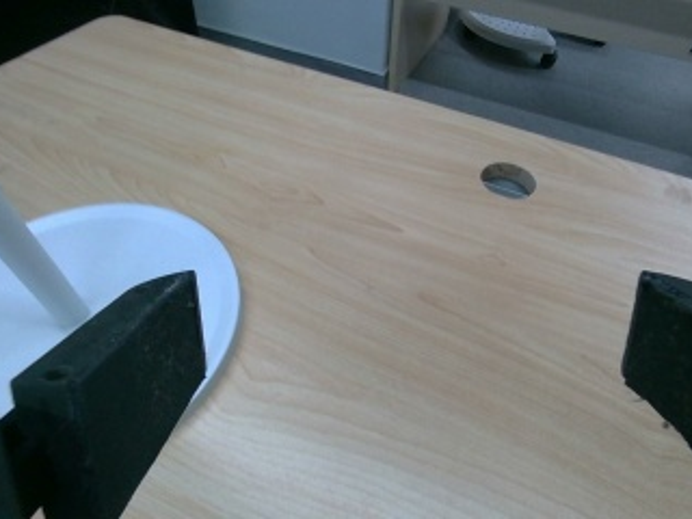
From point x=334, y=321, how far is point x=256, y=260, in centimetres?

8.0 cm

What's the straight distance from point x=273, y=40 over to point x=571, y=414, in centimetres?

167.7 cm

Please tell me the depth of point x=163, y=115 as seen from the camera. Answer in centimetres.

47.7 cm

In terms of distance from the camera, does point x=273, y=40 exceed point x=571, y=414? Write 1 for yes and 0 for no.

1

